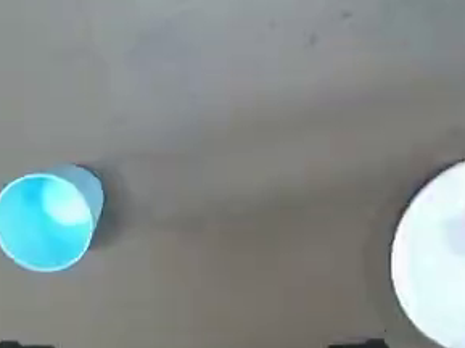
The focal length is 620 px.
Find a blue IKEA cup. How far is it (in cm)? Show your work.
Pixel: (45, 211)
Opposite edges: (39, 173), (62, 270)
Apparent span = sqrt((62 - 39)^2 + (270 - 173)^2) = 100 px
Physical span ≈ 8.3 cm
Depth = focal length * physical span / apparent span = 620 * 8.3 / 100 = 51.5 cm
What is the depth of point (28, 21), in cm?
52.5
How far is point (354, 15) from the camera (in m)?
0.520
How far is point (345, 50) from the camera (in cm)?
52.5
